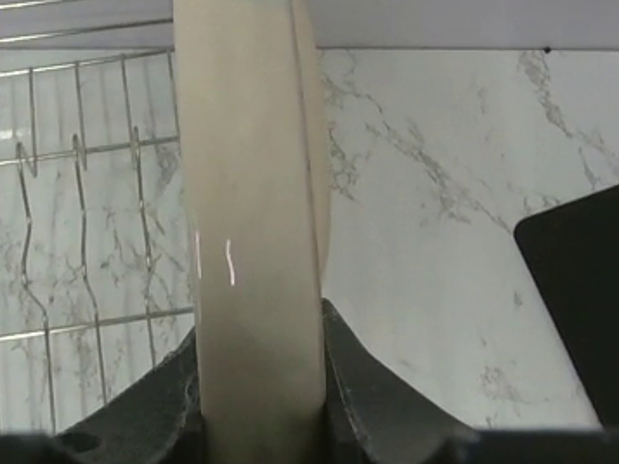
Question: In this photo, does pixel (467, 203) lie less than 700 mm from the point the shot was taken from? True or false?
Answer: True

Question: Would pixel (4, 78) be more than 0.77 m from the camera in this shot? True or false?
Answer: False

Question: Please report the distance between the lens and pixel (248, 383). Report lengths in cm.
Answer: 8.4

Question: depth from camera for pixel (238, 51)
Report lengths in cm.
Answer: 8.5

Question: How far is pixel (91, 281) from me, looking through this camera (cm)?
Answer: 42.1

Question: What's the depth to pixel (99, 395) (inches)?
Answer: 15.9

